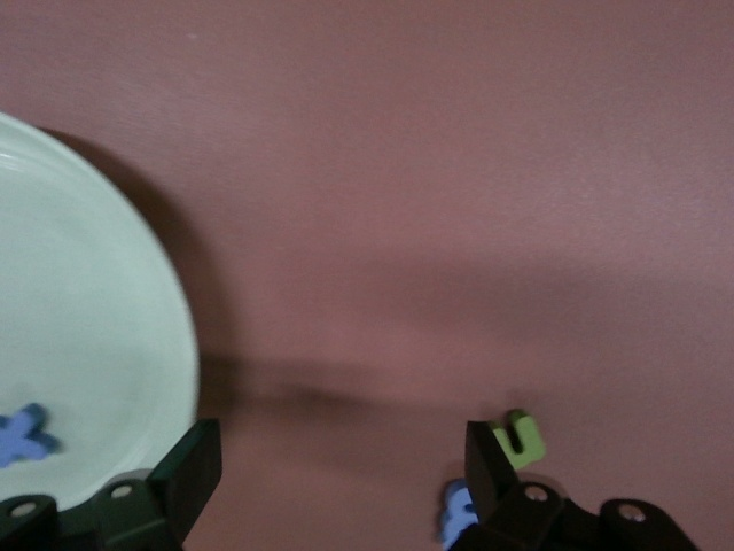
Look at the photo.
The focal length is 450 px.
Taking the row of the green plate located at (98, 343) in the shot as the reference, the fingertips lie below it.
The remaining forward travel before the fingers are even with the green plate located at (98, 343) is 0.031 meters.
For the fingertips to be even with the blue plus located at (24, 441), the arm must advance 0.026 meters.
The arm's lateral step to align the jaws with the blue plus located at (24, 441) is 0.140 meters to the left.
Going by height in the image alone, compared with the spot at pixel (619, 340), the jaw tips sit lower.
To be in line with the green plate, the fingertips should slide 0.109 meters to the left.
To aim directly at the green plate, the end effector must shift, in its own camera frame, up.
